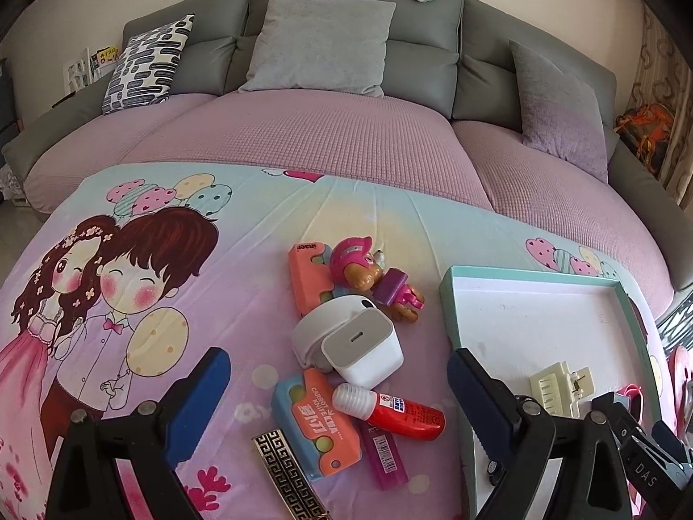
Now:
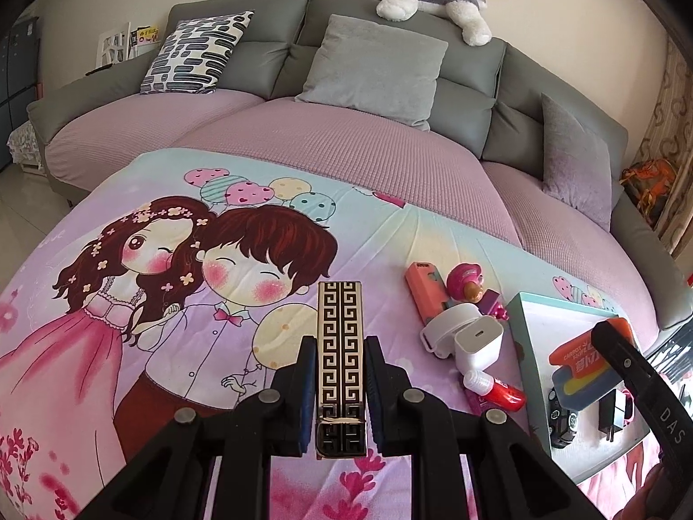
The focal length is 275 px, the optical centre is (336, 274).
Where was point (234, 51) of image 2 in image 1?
[181, 56]
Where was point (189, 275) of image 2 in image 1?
[91, 290]
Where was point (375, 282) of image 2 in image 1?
[250, 274]
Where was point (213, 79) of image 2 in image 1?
[164, 87]
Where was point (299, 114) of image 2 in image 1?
[238, 105]
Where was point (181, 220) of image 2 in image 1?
[93, 239]
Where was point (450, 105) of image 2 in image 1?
[407, 67]
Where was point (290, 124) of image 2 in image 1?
[222, 118]
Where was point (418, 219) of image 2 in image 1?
[329, 191]
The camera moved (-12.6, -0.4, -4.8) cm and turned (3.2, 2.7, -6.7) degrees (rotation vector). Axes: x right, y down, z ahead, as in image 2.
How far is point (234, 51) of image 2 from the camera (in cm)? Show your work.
Same point in image 1: (181, 56)
Lens distortion: too large to triangulate
Depth by eye ~ 72.4 cm
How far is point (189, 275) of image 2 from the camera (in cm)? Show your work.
Same point in image 1: (91, 290)
Lens distortion: too large to triangulate
Depth by eye ~ 23.5 cm
